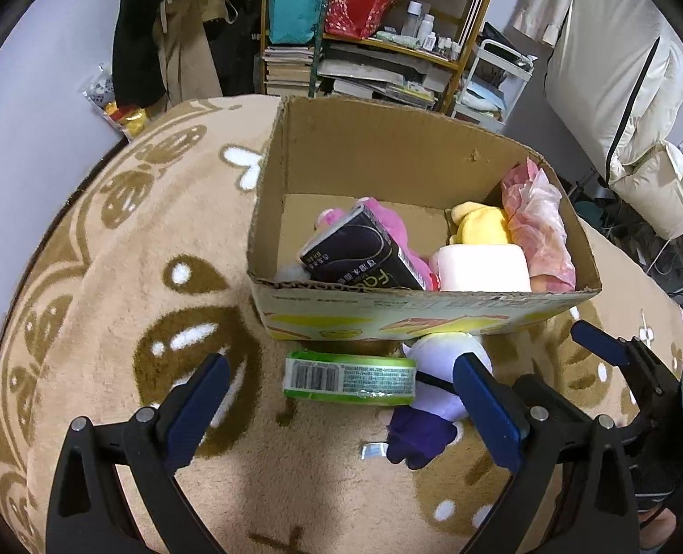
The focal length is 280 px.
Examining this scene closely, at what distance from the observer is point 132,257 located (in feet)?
0.659

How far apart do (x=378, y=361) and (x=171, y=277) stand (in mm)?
178

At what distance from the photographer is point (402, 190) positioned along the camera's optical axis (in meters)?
0.253

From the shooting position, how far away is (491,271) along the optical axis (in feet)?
0.567

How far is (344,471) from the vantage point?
16.3cm

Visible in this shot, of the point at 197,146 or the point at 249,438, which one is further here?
the point at 197,146

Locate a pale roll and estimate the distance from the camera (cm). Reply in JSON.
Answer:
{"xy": [482, 269], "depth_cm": 17.4}

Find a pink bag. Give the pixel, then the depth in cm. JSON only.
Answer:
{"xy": [540, 227], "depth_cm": 17.5}

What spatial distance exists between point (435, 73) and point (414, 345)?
3.243 ft

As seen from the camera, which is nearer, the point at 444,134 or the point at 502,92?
the point at 444,134

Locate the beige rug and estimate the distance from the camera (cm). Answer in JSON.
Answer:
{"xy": [122, 298], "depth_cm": 18.5}

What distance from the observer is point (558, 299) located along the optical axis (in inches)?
5.28

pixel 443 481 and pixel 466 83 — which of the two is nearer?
pixel 443 481

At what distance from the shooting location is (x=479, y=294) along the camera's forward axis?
0.115 m

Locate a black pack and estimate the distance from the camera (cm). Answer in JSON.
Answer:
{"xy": [363, 253], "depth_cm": 14.7}

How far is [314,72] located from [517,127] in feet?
3.183

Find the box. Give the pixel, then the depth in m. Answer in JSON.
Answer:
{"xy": [416, 308], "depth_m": 0.128}

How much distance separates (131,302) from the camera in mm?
185

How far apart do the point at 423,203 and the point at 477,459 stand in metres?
0.252

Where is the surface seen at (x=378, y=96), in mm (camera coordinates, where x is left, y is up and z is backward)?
(-135, 670, -857)

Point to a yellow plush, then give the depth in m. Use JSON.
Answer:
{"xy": [479, 224], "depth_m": 0.226}

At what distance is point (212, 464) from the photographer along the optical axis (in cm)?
15.0

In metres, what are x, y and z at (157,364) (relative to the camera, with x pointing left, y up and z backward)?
(0.143, -0.068, -0.171)
